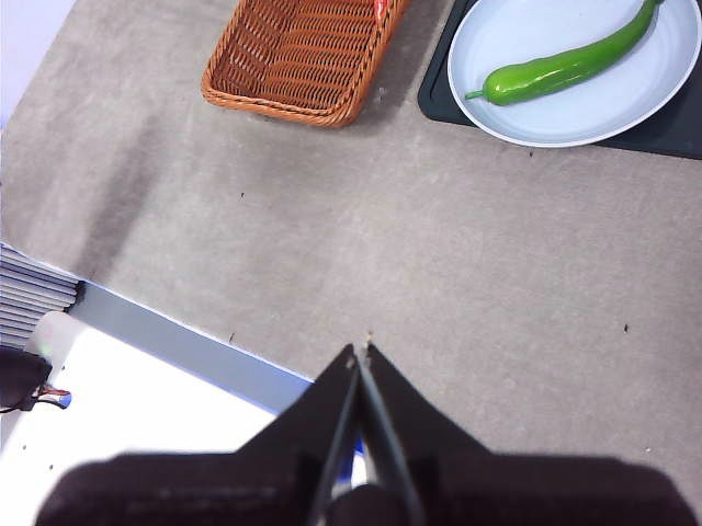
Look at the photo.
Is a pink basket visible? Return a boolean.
False
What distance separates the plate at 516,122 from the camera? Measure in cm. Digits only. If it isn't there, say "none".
43.9
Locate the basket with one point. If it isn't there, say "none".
302,56
